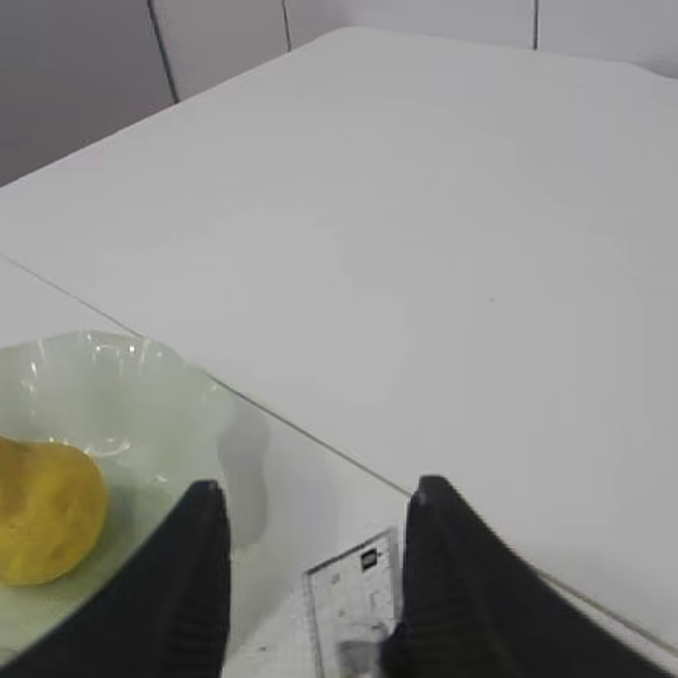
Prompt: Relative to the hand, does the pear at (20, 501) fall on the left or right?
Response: Left!

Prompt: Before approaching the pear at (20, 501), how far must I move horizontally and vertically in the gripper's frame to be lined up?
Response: 5.2 inches left; 5.6 inches down

